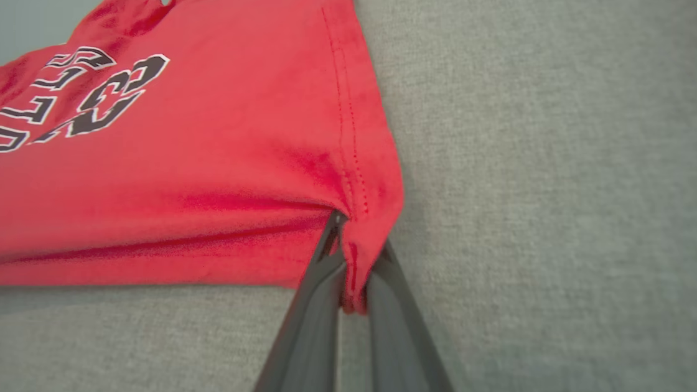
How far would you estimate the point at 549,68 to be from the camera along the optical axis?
0.116 meters

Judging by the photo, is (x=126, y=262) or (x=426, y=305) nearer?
(x=426, y=305)

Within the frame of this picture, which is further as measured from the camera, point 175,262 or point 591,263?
point 175,262

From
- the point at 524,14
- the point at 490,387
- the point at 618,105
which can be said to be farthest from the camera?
the point at 524,14

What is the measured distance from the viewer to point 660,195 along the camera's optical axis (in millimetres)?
87

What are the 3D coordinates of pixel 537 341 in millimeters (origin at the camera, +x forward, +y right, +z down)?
(82, 50, 39)

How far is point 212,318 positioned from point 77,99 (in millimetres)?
194

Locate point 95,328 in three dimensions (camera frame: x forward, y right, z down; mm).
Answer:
(126, -109, 57)

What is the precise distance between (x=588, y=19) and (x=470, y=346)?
5.41 inches

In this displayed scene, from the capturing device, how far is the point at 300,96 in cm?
13.8

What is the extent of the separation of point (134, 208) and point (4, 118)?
0.608 ft

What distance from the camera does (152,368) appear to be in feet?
0.363

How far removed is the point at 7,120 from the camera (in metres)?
0.199

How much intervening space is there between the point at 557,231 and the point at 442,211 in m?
0.033

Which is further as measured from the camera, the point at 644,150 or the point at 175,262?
the point at 175,262

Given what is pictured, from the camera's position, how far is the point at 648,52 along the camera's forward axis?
4.26 inches

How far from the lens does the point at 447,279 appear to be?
3.70 inches

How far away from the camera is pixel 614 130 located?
99 millimetres

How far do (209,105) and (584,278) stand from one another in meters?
0.169

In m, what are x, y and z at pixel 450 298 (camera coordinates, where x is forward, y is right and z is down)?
(0.092, 0.030, 0.030)

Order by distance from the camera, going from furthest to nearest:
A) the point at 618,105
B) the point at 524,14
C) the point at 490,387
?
the point at 524,14
the point at 618,105
the point at 490,387

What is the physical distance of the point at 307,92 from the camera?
0.137m

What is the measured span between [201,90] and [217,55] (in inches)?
1.19
